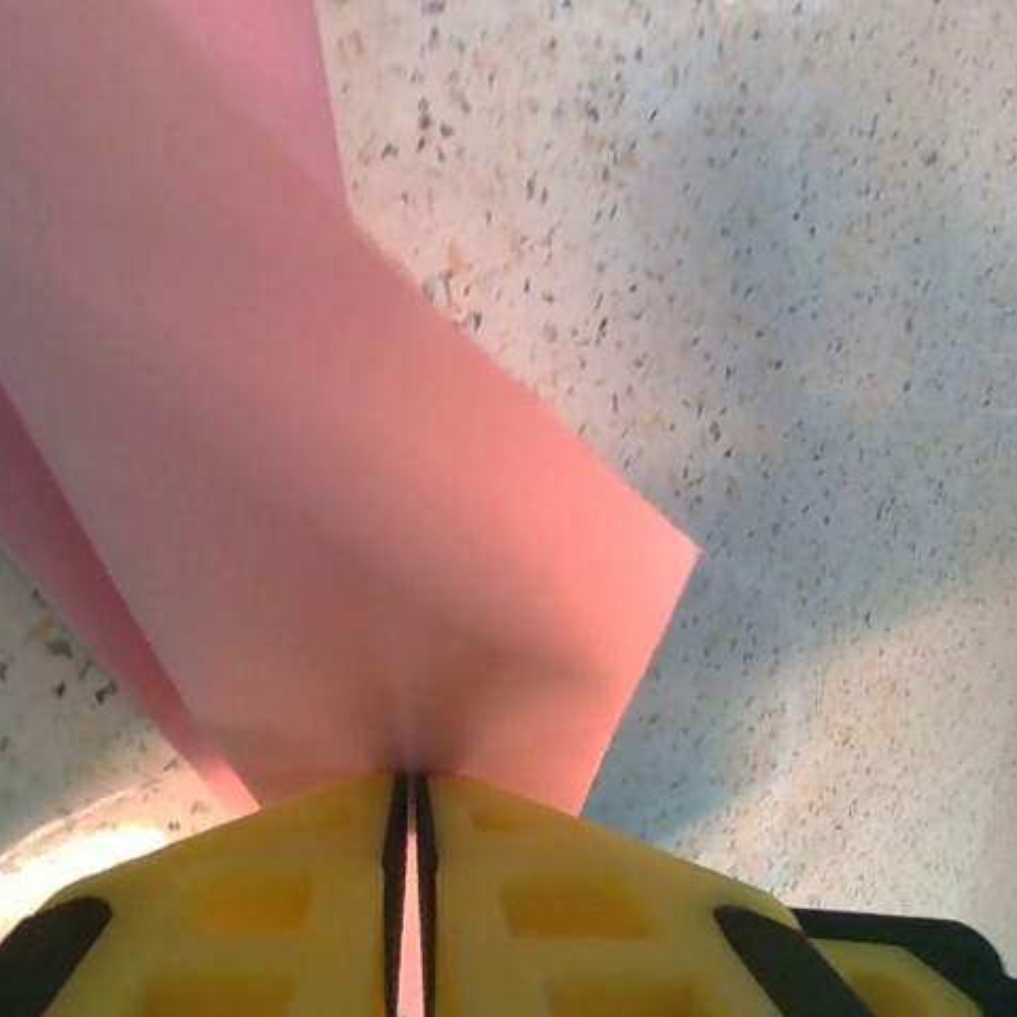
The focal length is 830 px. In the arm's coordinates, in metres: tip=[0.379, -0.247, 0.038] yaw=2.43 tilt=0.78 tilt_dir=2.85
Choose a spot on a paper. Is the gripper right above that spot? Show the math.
Paper: at (374, 563)
Going straight down, the gripper lands at: (281, 731)
Offset right in the picture ≈ 0.009 m
Offset up in the picture ≈ 0.023 m
Picture right, in the arm's axes = (cos(yaw), sin(yaw)) = (cos(2.43), sin(2.43)) = (-0.757, 0.653)
Picture up, in the arm's axes = (-sin(yaw), cos(yaw)) = (-0.653, -0.757)
Move = offset right * picture right + offset up * picture up = 0.009 * (-0.757, 0.653) + 0.023 * (-0.653, -0.757) = (-0.022, -0.012) m
New position = tip + move = (0.379, -0.247) + (-0.022, -0.012) = (0.357, -0.259) m
Distance to move = sqrt((-0.022)^2 + (-0.012)^2) = 0.025 m
Lined up (within 0.02 m)? 0.025 >= 0.02, so no
